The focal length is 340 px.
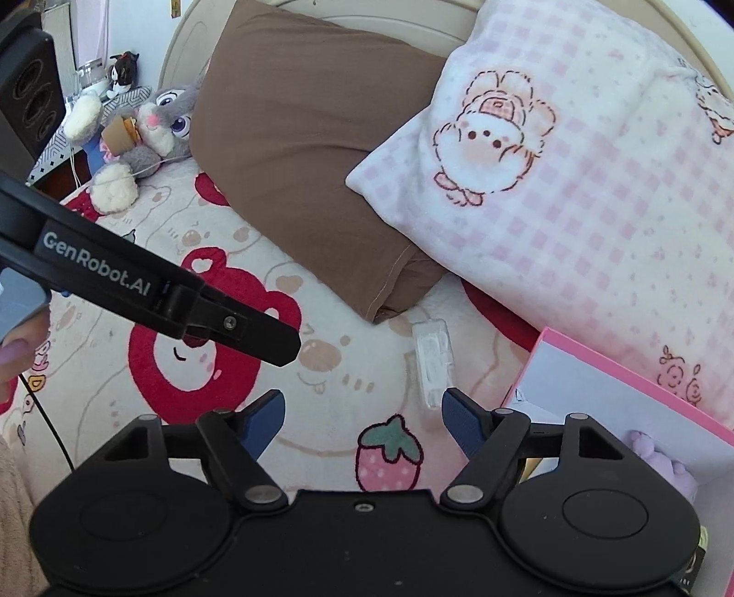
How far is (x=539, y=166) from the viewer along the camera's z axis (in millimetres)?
256

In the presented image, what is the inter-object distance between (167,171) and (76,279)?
0.785 meters

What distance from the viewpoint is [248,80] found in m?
0.442

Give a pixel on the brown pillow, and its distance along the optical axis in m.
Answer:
(312,152), 0.402 m

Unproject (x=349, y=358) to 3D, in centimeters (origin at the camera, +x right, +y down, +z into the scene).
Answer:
(-1.4, 4.2, 35.7)

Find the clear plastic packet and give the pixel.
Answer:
(431,363)

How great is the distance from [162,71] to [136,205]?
61.2 cm

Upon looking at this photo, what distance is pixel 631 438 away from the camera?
238 mm

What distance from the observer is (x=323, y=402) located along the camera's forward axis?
0.328 m

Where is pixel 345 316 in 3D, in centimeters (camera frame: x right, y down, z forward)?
(-2.0, -0.3, 39.1)

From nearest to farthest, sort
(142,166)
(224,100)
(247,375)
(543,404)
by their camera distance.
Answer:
(543,404) < (247,375) < (224,100) < (142,166)

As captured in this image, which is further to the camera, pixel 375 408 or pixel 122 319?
pixel 122 319

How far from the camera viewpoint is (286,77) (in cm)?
41.2

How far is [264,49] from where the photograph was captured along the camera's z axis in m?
0.421

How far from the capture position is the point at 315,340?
1.228ft

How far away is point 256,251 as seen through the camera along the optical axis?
465mm

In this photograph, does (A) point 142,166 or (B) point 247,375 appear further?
(A) point 142,166

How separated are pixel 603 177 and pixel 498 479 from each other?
1.030 feet

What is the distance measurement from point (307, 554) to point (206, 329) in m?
0.087
